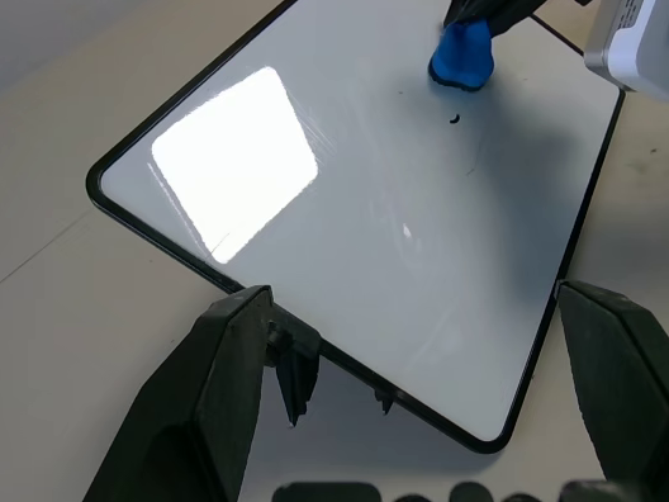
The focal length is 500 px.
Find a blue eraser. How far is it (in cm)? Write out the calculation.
Location: (460, 64)
Edge pixels: (461, 23), (461, 88)
Apparent size = 88 - 23 = 65 px
Physical size ≈ 3.5 cm
Distance = focal length × physical size / apparent size = 500 × 3.5 / 65 = 26.9 cm
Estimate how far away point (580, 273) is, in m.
0.268
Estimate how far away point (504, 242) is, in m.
0.260
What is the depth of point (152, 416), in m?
0.078
